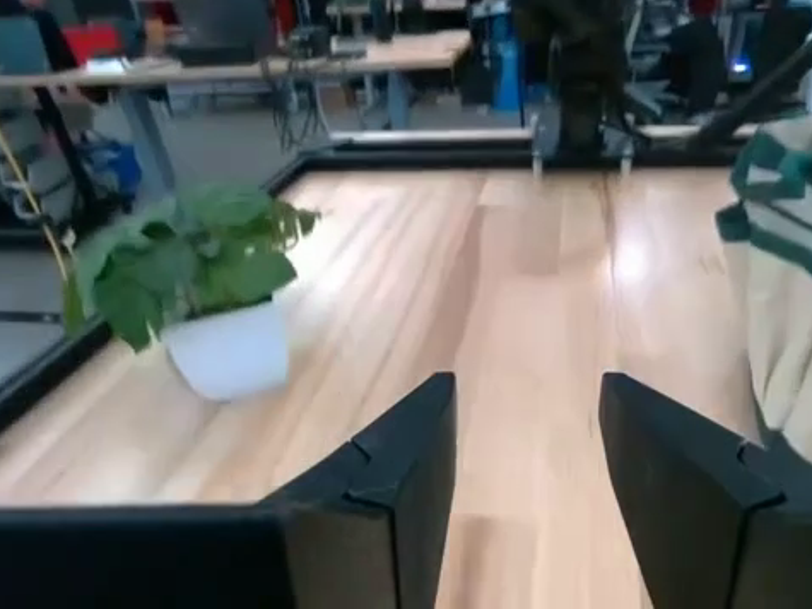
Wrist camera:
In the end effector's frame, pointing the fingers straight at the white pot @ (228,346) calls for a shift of 16.6 cm to the left and 8.3 cm down.
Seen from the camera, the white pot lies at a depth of 33.8 cm.
